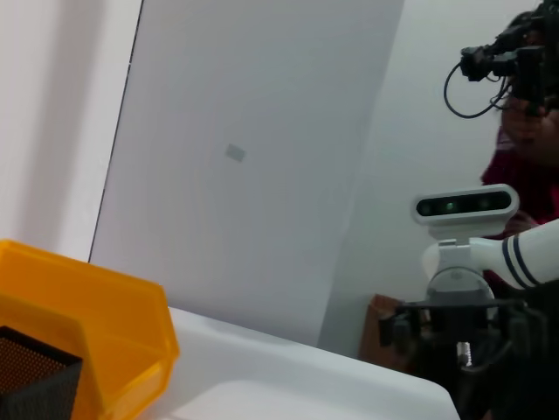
distance camera to the point at (x=181, y=367): 0.64 meters
the point at (x=63, y=64) camera depth: 0.65 meters
camera range to the point at (x=132, y=277): 0.53 meters
closest between the point at (x=426, y=88) and the point at (x=67, y=277): the point at (x=67, y=277)
less depth (the point at (x=44, y=232) vs the point at (x=99, y=395)): the point at (x=99, y=395)
